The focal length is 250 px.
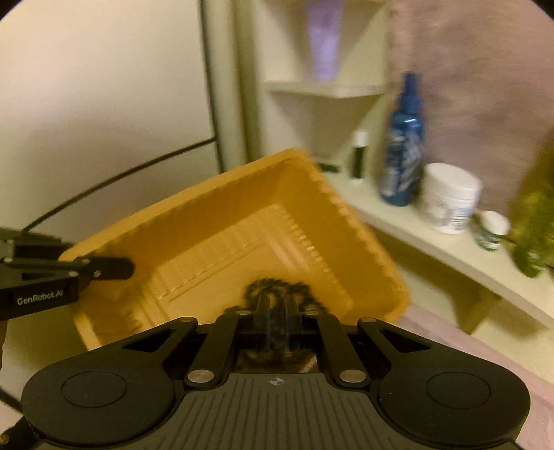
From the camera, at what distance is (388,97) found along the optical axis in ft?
0.86

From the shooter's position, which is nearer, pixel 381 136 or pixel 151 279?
pixel 151 279

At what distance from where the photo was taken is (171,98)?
0.41 m

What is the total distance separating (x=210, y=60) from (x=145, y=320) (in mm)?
469

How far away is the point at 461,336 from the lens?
230 mm

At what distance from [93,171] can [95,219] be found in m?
0.09

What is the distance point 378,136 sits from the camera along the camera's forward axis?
0.30 meters

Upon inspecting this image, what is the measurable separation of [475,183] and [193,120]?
1.591 feet

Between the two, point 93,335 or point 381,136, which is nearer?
point 93,335

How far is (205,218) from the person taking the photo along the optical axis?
0.783 feet

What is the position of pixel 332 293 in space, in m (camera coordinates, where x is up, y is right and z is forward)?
(-0.063, 0.064, 0.288)

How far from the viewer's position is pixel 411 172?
247 millimetres

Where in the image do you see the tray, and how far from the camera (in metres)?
(207, 214), 0.237 metres

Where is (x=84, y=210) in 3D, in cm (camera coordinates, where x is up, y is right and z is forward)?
(5.1, -35.5, 37.8)

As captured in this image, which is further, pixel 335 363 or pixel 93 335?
pixel 93 335

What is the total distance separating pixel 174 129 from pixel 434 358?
0.52m

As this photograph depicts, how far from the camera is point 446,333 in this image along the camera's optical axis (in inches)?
9.40

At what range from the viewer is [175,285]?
23.4 centimetres
